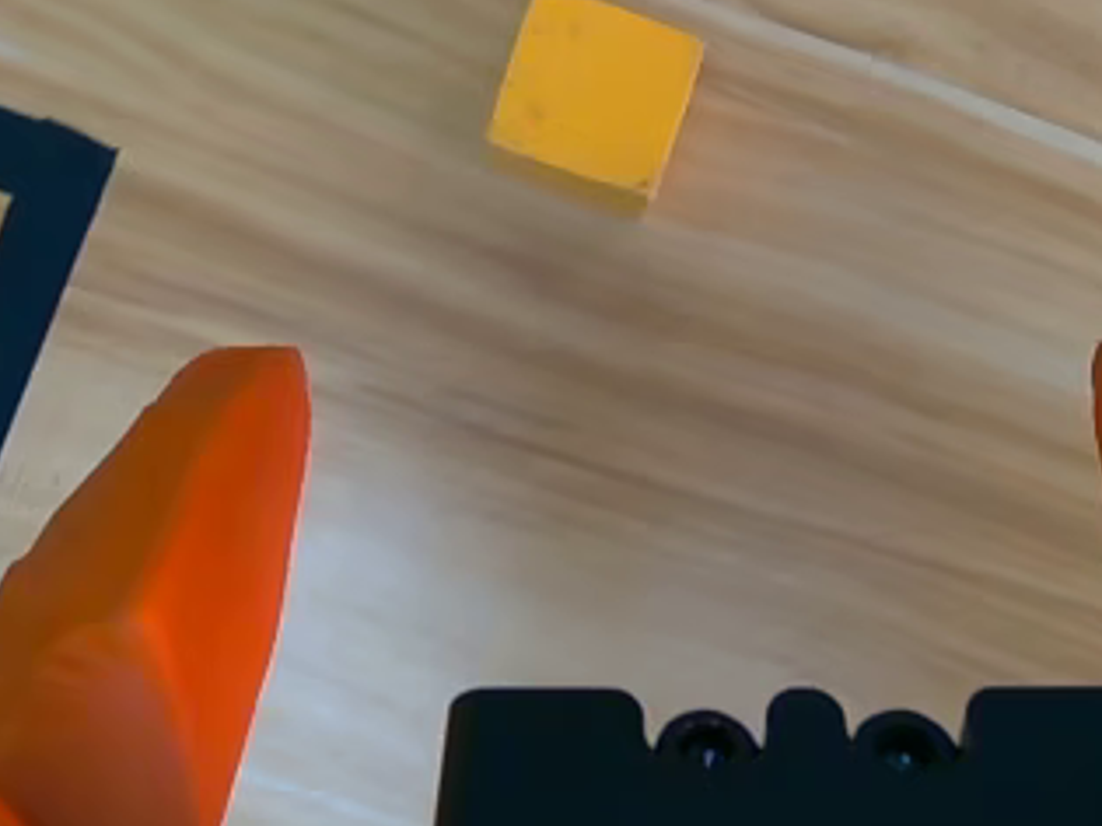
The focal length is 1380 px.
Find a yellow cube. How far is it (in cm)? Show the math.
Pixel: (596, 92)
Edges: (507, 65), (675, 126)
Span in the image = √((675 − 507)² + (126 − 65)²) = 179 px
Real span ≈ 4.0 cm
Distance = focal length × real span ÷ span in the image = 1380 × 4.0 ÷ 179 = 30.8 cm
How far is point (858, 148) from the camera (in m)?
0.350
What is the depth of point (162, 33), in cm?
33.5
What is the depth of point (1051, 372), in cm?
35.2
